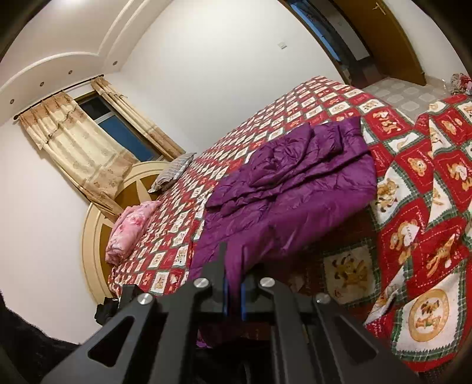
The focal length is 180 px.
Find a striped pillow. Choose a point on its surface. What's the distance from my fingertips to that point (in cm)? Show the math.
Where the fingertips would meet: at (233, 250), depth ≈ 12.9 cm
Striped pillow: at (174, 171), depth ≈ 173.3 cm
Ahead = object depth - fingertip depth = 173.3 - 12.9 = 160.4 cm
Right of the fingertips ≈ -57.1 cm
Down from the fingertips ≈ -32.6 cm
Distance = √(ahead² + right² + down²) = √(160.4² + (-57.1)² + (-32.6)²) = 173.4 cm
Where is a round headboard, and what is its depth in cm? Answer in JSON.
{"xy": [97, 236], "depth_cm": 124.8}
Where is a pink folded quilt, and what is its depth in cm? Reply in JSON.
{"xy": [130, 230], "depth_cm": 111.4}
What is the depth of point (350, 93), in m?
0.523
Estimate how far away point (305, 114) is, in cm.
68.4
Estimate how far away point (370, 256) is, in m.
0.178
